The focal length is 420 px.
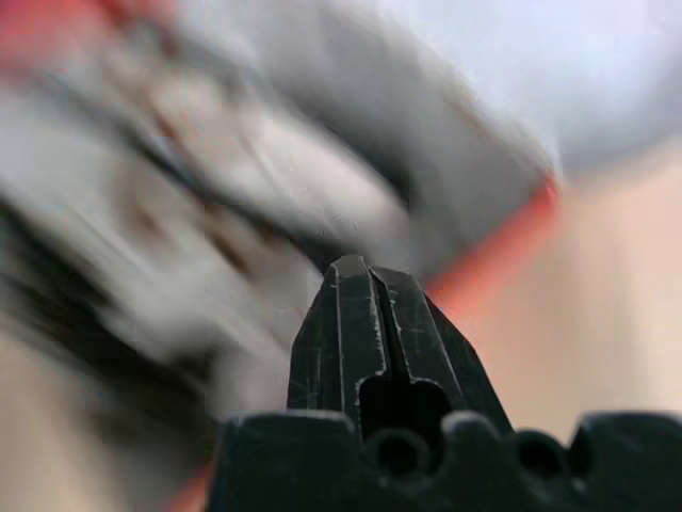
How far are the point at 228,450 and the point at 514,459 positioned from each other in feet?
0.12

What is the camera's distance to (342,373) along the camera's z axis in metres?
0.06

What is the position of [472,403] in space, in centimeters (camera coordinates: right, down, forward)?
(2.0, 2.2, 6.1)

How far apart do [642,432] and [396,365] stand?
0.105ft

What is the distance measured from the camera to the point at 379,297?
0.08 metres

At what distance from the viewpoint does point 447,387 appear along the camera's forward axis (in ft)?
0.20

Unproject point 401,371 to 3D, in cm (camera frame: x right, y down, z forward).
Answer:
(1.0, 1.8, 6.4)

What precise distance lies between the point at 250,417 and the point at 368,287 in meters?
0.03

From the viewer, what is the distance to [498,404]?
62mm

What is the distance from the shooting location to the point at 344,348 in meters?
0.07

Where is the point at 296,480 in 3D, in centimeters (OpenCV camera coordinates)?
(-0.5, 2.6, 4.8)

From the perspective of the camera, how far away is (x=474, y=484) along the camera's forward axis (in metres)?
0.05

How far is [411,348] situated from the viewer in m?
0.07

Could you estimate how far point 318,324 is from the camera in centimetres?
7.2

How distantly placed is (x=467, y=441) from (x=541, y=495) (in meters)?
0.01

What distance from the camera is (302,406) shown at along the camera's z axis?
6.1 centimetres

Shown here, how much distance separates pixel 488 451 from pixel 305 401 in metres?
0.03
